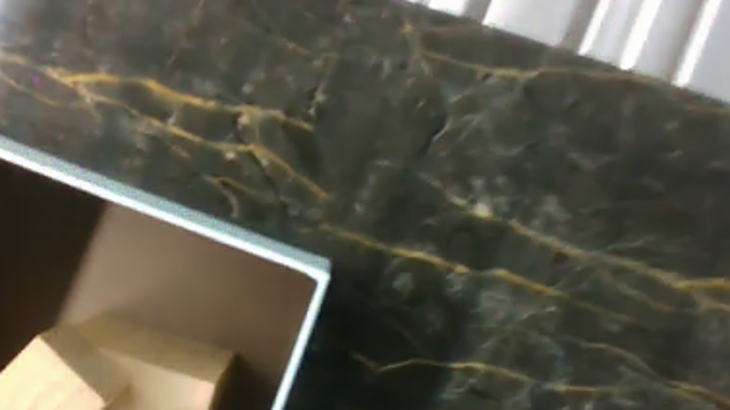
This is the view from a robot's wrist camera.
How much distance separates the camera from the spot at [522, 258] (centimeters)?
35.5 cm.
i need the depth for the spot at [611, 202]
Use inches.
14.0 in.
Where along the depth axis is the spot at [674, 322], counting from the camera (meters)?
0.356 m.
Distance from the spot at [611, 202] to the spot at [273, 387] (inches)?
6.1 in.
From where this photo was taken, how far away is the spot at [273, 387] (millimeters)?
350 mm.
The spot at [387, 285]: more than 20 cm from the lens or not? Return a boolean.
True
